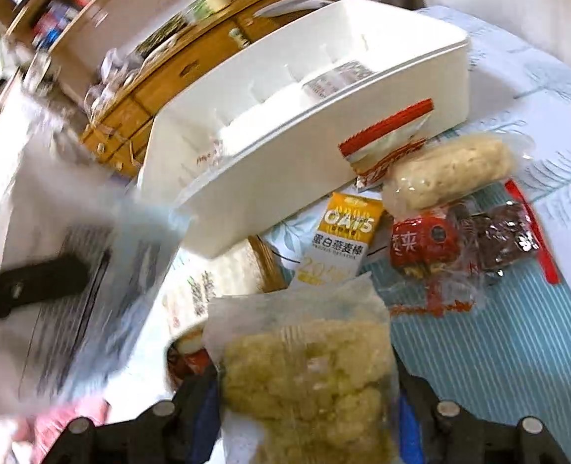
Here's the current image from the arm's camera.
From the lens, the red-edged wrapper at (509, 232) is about 14 cm away.
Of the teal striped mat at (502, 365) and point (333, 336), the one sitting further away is the teal striped mat at (502, 365).
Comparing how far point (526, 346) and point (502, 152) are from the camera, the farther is point (502, 152).
